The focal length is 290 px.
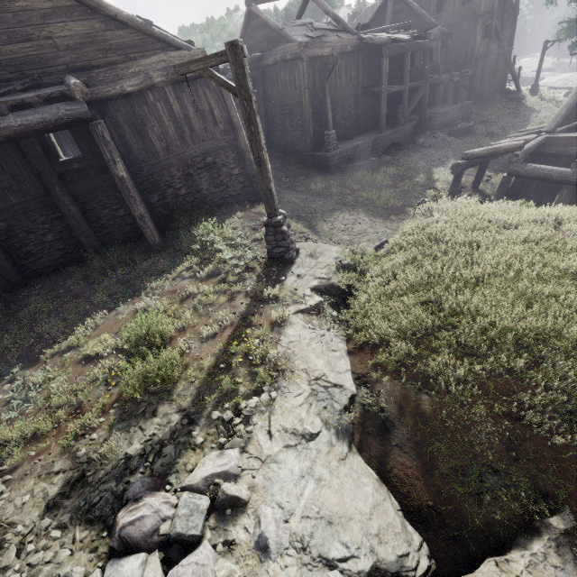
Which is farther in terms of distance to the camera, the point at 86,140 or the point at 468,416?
the point at 86,140

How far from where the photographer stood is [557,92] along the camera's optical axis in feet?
110

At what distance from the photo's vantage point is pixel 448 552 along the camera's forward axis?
343 centimetres

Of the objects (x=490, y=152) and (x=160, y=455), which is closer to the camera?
(x=160, y=455)

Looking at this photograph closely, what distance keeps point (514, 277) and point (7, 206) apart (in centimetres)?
1384

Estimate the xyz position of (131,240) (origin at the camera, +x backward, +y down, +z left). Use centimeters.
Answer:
(-1152, -193, 628)

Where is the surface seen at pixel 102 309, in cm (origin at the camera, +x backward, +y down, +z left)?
(-749, 55, 483)

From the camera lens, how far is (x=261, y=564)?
3094 millimetres

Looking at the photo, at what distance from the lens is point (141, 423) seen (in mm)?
4602

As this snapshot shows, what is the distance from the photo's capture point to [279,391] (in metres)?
4.78

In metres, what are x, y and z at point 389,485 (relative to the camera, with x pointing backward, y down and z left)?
(-3.91, 2.67, -1.37)

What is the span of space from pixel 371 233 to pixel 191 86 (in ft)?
30.9

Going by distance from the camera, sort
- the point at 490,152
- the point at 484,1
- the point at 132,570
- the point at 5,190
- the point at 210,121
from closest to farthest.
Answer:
the point at 132,570, the point at 5,190, the point at 210,121, the point at 490,152, the point at 484,1

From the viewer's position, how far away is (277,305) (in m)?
6.57

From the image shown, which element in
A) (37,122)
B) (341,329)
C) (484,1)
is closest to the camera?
(341,329)

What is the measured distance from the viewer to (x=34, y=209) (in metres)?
9.63

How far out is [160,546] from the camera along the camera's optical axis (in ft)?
10.8

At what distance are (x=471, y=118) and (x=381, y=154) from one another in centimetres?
1110

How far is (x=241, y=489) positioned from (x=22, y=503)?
3055 millimetres

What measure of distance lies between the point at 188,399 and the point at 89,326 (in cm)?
394

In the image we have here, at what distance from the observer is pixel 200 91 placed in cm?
1079

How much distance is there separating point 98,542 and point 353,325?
4.91m

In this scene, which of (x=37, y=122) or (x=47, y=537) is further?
(x=37, y=122)
